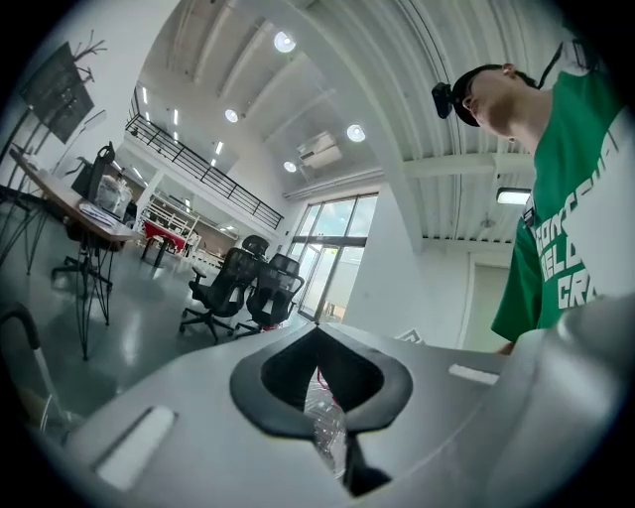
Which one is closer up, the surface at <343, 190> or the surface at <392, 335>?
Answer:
the surface at <392, 335>
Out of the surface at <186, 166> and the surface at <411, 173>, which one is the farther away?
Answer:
the surface at <186, 166>
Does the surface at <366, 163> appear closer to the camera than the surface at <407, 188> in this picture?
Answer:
no
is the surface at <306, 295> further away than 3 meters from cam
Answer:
yes
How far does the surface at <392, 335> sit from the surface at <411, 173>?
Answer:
~2.69 meters
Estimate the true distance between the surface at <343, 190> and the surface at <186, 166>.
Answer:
~5.82 meters
